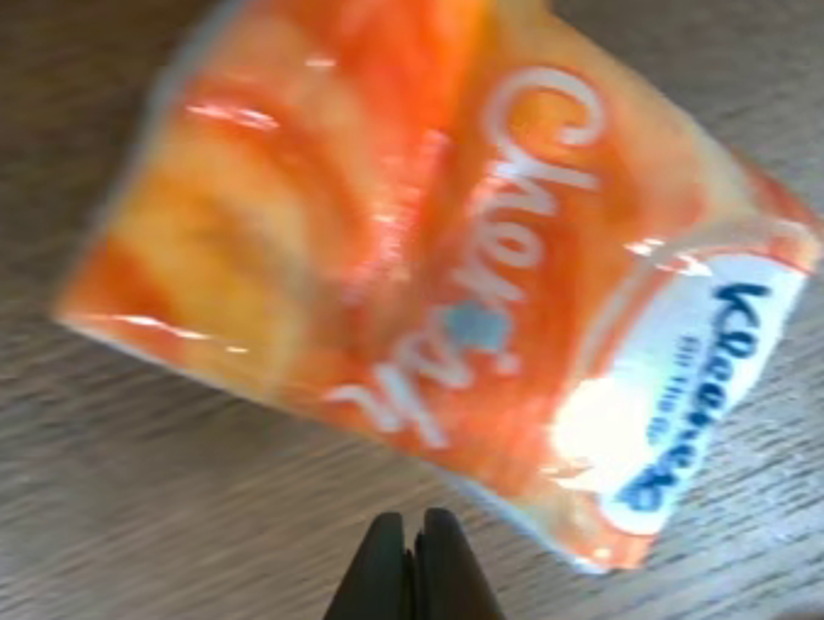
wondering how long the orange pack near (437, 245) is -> Looks like 70mm.
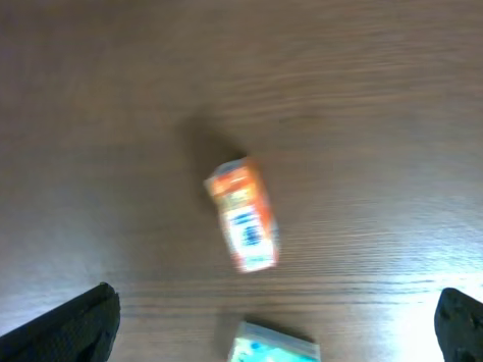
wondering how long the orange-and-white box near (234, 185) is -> Looks like 76mm.
